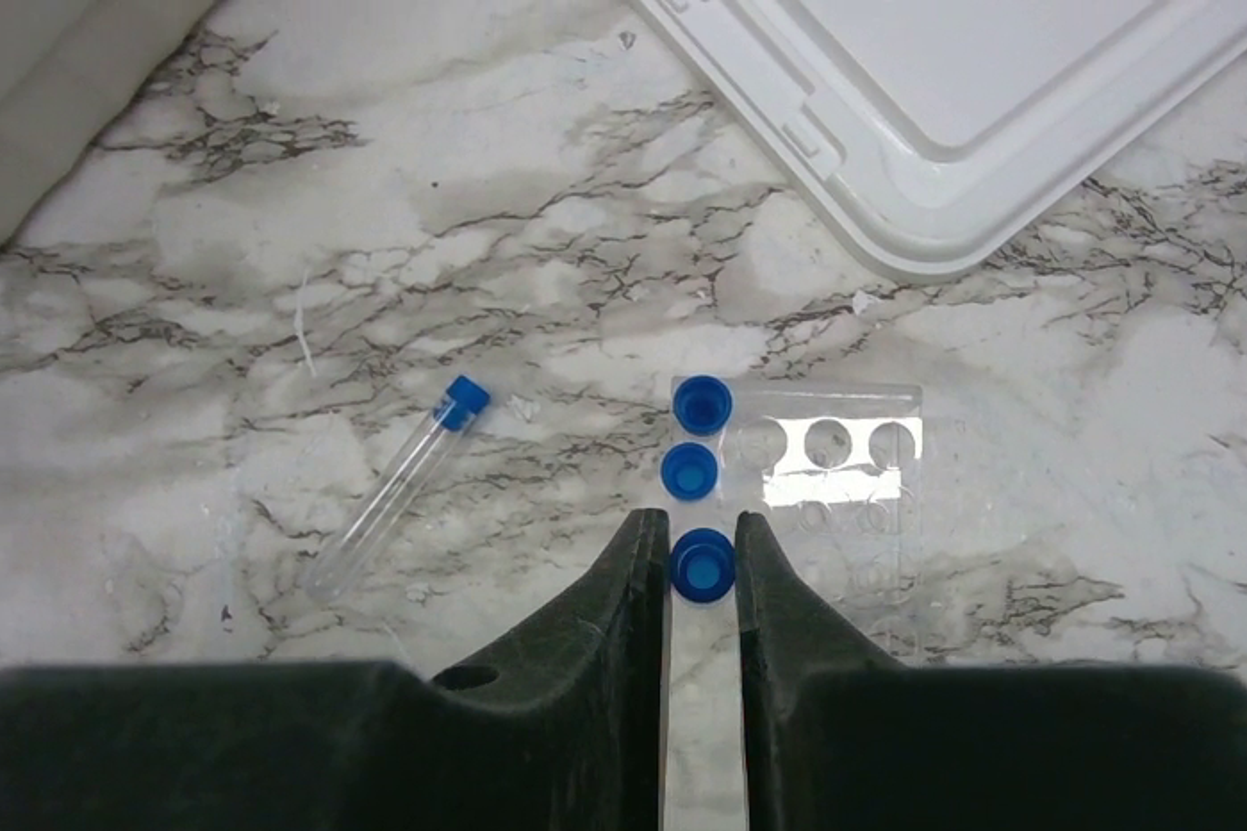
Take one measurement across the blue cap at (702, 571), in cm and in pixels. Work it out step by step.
Actual size ≈ 1.3 cm
Endpoints: (702, 528), (702, 601)
Size in pixels = 601 - 528 = 73 px
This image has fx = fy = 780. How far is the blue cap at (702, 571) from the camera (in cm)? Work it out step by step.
Depth = focal length * actual size / size in pixels = 780 * 1.3 / 73 = 13.9 cm
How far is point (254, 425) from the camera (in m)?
0.26
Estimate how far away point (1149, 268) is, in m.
0.28
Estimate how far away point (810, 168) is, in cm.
26.7
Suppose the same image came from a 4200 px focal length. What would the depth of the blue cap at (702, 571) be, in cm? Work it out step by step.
Depth = focal length * actual size / size in pixels = 4200 * 1.3 / 73 = 74.8 cm
